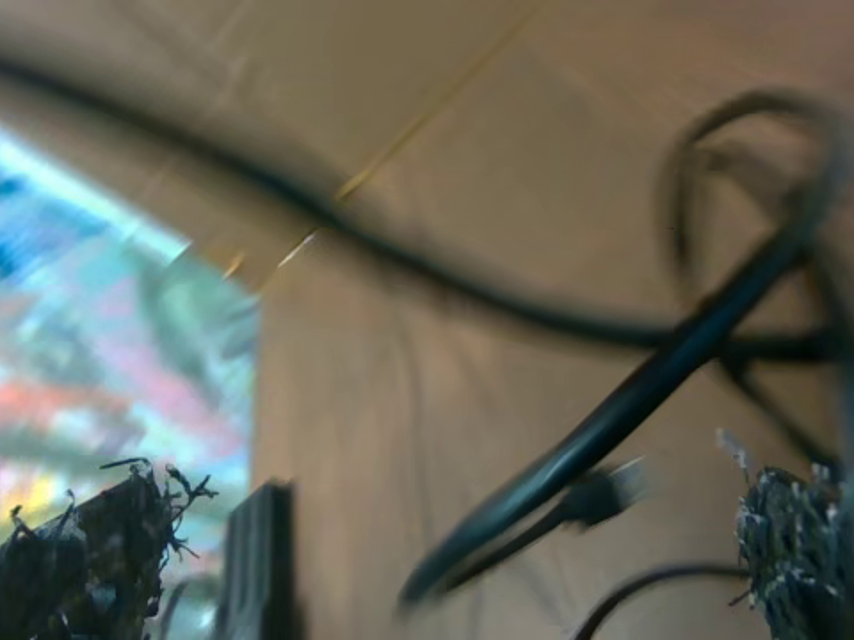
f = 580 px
(1) How far does the hand need to go straight ahead to be even with the small plug @ (x=600, y=498) in centimeters? A rough figure will do.
Solution: Roughly 15 centimeters.
(2) The small plug @ (x=600, y=498) sits on which side of the fingers, left or right?
Solution: Right.
